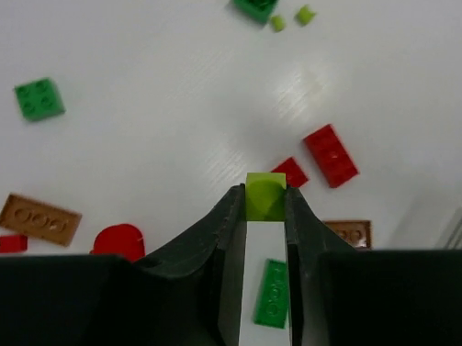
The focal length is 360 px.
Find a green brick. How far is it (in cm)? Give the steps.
Position in the image: (38, 97)
Edges: (33, 82), (45, 117)
Apparent size = √((45 − 33)² + (117 − 82)²) = 37 px
Real size ≈ 3.5 cm
Depth = focal length × real size / apparent size = 360 × 3.5 / 37 = 34.1 cm
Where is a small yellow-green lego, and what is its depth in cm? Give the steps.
Position in the image: (264, 187)
Edges: (265, 173), (265, 220)
Apparent size = 220 − 173 = 47 px
Real size ≈ 1.9 cm
Depth = focal length × real size / apparent size = 360 × 1.9 / 47 = 14.6 cm
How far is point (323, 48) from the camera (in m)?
0.423
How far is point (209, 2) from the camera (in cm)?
40.4
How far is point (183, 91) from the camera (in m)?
0.383
